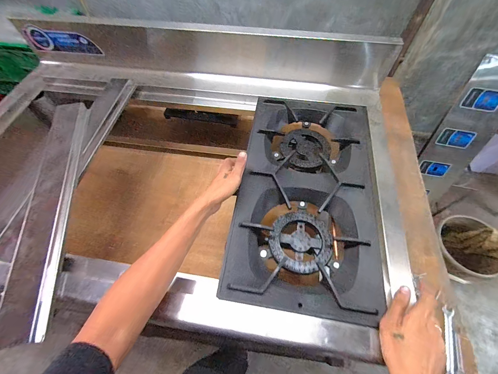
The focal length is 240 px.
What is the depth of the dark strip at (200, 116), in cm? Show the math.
Opposite edges: (163, 112), (237, 121)
True span ≈ 32.2 cm
Span in pixels = √((237 - 163)² + (121 - 112)²) = 75 px
Distance from the camera = focal length · true span / span in pixels = 240 · 32.2 / 75 = 103.0 cm
